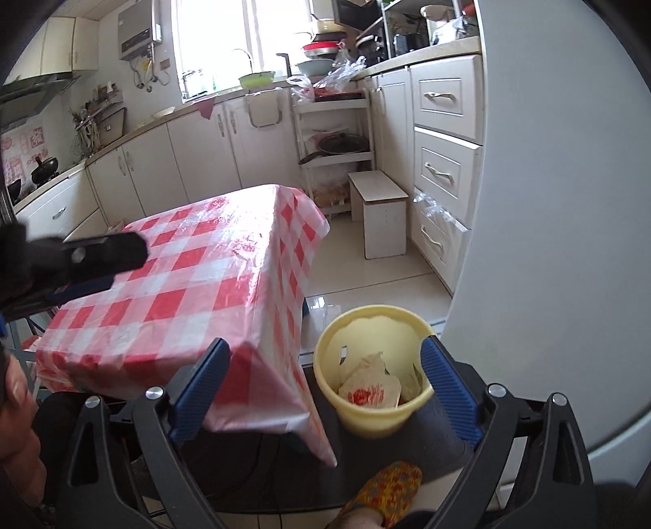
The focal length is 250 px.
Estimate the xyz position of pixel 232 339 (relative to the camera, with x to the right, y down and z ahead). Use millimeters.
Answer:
(-86, 63, 215)

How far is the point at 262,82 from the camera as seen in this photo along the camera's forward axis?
3.523ft

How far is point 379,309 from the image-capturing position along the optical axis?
0.468 m

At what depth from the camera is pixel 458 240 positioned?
0.614m

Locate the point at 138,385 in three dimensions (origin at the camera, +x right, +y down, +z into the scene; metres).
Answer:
(-0.215, 0.131, 0.206)

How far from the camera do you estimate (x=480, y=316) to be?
371 mm

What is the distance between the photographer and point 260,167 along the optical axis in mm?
1318

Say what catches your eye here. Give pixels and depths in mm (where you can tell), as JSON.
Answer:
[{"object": "patterned slipper", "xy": [387, 488]}, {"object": "yellow bin", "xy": [366, 415], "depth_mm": 313}, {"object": "red logo", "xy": [366, 393], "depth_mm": 439}]

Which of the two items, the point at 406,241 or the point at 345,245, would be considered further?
the point at 345,245

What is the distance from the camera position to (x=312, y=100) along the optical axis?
1002 mm

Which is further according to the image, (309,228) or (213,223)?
(309,228)

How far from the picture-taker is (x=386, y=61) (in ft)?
2.210

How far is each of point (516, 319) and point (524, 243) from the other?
11.1 cm

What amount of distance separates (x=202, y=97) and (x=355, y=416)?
2135mm

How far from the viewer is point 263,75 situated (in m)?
1.050

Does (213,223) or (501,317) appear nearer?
(501,317)

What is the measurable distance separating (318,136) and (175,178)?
0.904 metres

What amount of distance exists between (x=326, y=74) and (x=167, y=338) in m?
1.468
